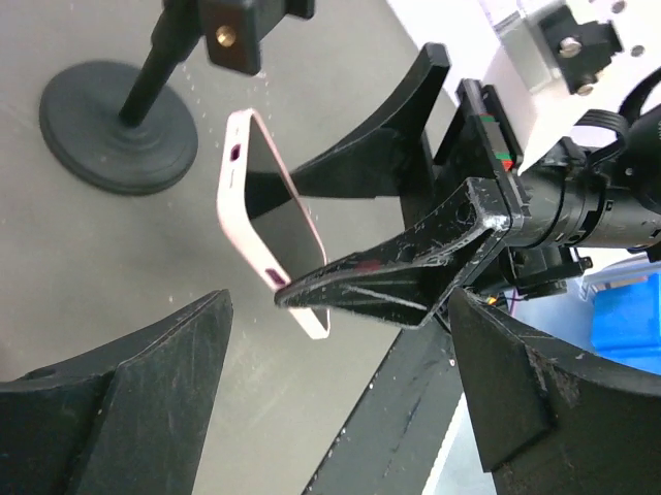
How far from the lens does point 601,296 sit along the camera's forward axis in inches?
30.68

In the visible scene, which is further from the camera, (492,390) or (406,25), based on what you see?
(406,25)

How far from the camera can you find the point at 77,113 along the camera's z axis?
0.952 feet

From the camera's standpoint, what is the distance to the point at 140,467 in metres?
0.083

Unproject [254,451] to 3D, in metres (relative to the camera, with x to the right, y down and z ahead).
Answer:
(-0.065, 0.162, 0.319)

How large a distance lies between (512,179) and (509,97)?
3.6 centimetres

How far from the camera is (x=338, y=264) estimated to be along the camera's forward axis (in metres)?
0.196

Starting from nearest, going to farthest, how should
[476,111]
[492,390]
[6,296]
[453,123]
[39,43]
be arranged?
[492,390]
[476,111]
[453,123]
[6,296]
[39,43]

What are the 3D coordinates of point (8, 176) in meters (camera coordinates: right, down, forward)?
(-0.221, -0.048, 0.269)

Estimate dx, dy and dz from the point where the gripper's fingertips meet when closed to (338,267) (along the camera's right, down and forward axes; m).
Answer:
(0.000, -0.010, 0.047)

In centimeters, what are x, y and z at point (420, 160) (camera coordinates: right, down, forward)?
(4.9, -5.0, 23.1)

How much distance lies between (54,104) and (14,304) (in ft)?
0.465

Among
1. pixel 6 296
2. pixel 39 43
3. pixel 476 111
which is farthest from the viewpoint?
pixel 39 43

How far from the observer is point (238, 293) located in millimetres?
347

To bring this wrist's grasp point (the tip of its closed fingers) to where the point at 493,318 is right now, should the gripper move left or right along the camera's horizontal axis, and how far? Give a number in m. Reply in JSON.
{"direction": "right", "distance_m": 0.042}

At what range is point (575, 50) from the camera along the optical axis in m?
0.128

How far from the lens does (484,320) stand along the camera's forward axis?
0.110 meters

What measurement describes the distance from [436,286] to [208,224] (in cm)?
22.4

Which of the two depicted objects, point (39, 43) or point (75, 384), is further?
point (39, 43)

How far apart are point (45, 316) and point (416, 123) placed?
0.263 metres

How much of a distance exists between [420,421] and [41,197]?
0.398m

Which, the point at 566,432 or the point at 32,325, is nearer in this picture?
the point at 566,432

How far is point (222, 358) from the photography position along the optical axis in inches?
5.47

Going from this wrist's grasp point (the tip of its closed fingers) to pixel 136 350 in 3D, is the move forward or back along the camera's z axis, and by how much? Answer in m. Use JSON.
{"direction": "back", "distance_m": 0.059}

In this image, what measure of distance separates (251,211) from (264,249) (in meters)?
0.019

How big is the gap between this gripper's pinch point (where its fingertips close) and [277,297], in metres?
0.071

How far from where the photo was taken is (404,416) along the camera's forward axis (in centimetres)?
41.7
